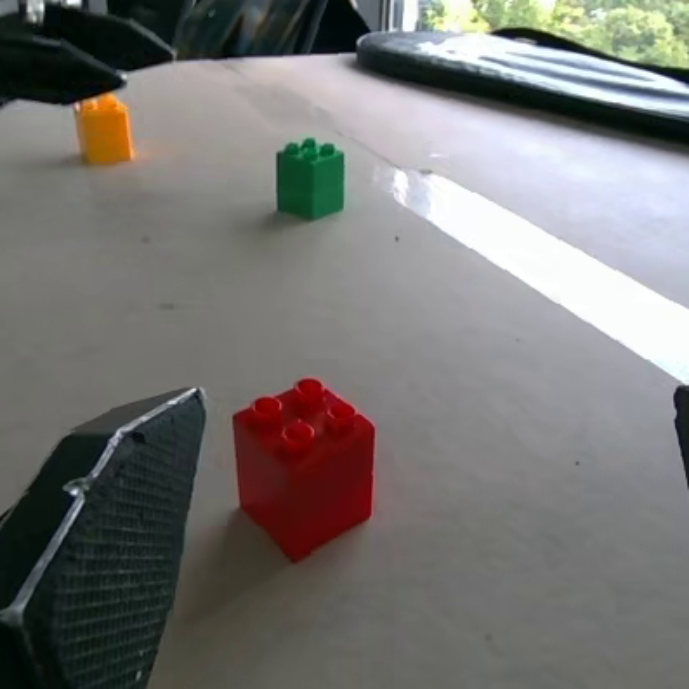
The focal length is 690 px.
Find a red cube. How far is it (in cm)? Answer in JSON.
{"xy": [304, 462], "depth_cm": 18.4}
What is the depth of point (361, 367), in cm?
28.4
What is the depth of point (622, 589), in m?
0.192
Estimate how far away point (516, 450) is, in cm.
24.2
